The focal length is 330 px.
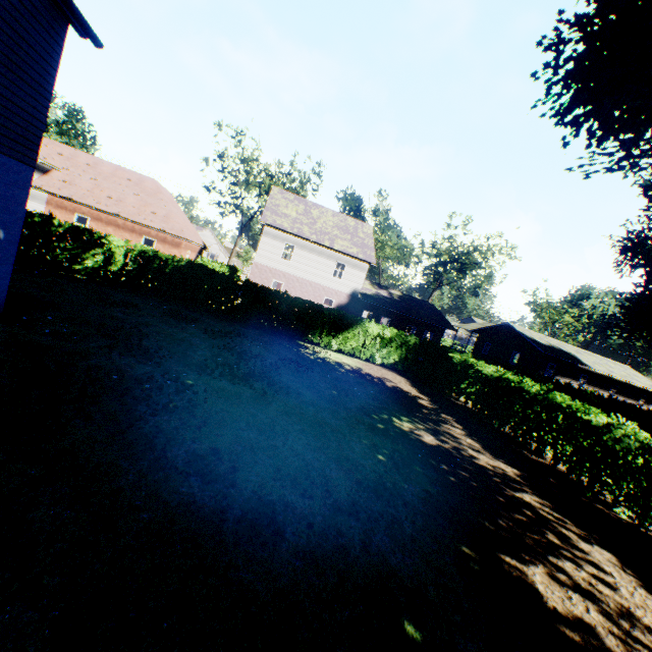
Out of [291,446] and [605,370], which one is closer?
[291,446]

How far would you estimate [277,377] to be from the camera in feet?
33.2

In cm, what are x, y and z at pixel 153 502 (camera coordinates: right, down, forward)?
(-202, 207, 382)

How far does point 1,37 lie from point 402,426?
12.0m

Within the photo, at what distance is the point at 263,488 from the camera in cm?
473

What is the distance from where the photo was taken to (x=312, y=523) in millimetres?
4367

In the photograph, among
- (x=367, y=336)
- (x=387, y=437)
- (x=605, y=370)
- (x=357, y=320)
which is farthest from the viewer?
(x=605, y=370)

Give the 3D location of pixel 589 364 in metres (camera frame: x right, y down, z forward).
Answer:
(30.60, 4.44, 37.88)

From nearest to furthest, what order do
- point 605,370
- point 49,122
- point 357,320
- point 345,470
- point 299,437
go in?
point 345,470 → point 299,437 → point 357,320 → point 49,122 → point 605,370

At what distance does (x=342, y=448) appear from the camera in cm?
682

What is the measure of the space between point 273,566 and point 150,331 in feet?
29.1

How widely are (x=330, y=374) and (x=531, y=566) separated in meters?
8.50

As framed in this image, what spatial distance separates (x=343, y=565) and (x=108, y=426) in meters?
3.91

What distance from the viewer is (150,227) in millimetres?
26359

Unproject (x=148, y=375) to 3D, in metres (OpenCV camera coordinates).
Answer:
(-3.91, 1.09, 7.17)

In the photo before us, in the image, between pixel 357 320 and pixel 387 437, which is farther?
pixel 357 320

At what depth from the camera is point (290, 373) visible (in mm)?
11062

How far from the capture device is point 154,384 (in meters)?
6.83

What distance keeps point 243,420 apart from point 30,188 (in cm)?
735

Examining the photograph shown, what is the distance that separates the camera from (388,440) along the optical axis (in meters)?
8.09

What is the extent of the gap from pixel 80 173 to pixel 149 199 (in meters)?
5.46

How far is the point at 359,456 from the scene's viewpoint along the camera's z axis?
6.71 m

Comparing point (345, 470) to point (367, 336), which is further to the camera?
point (367, 336)
